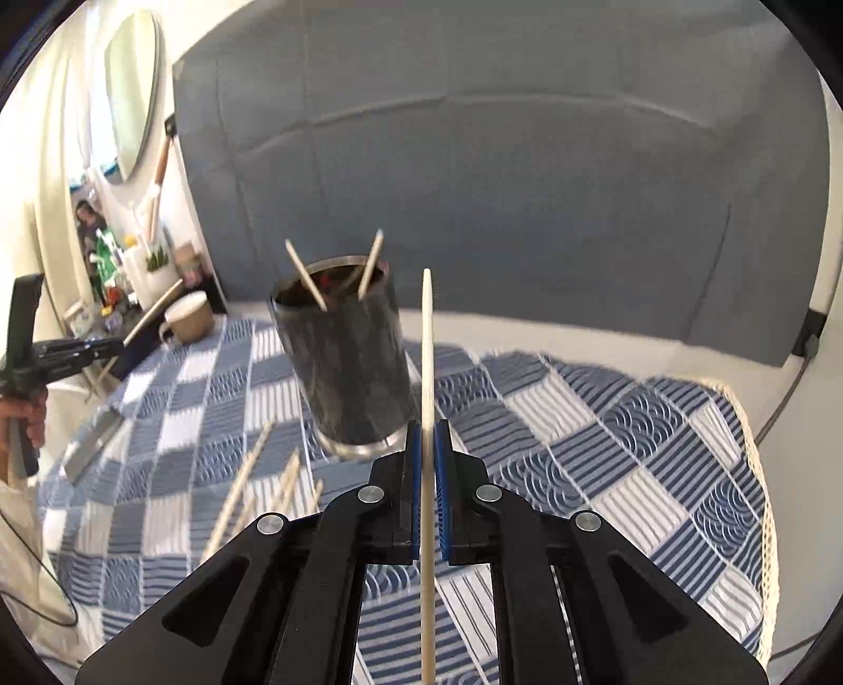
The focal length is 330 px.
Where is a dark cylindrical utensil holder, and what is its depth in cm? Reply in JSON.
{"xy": [346, 350], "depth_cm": 23.9}
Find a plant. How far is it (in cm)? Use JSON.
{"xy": [156, 260], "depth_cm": 53.7}
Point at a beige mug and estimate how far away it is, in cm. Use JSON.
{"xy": [188, 320], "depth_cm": 49.7}
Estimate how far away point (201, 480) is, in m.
0.282
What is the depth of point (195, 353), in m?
0.496
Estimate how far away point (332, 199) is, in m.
0.436
